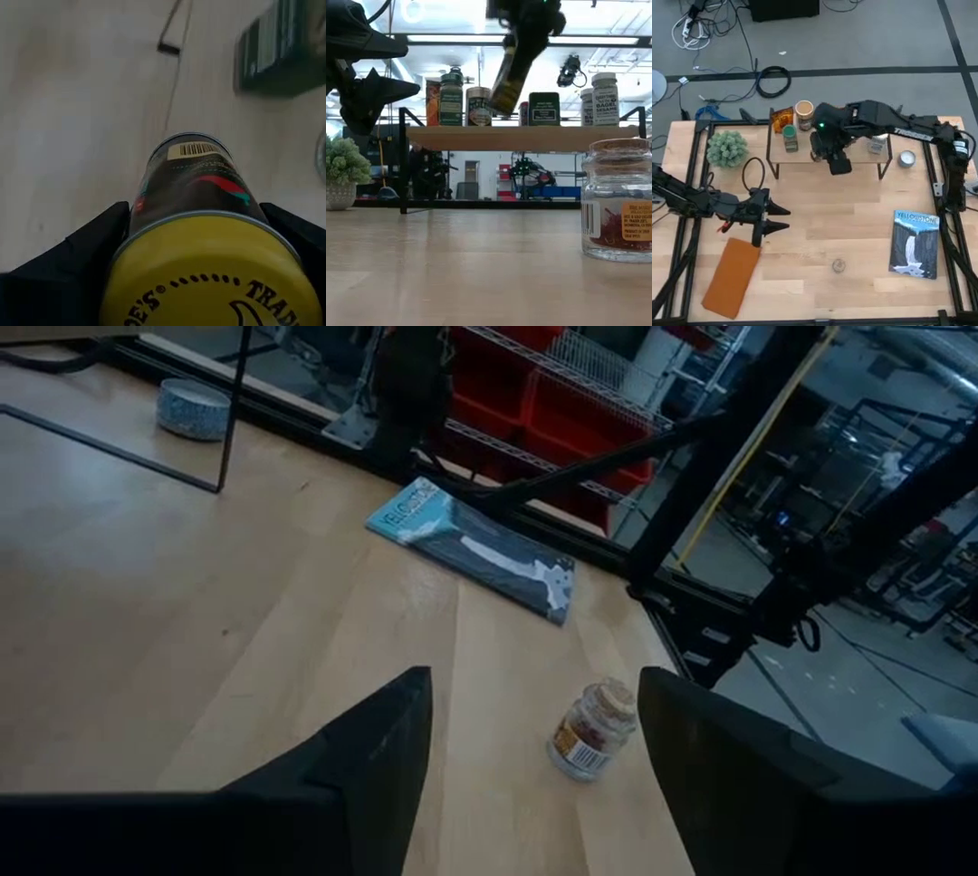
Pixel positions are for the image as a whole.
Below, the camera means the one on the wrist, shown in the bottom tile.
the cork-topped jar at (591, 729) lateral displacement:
right: 5.1 centimeters
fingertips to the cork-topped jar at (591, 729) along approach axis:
16.5 centimeters
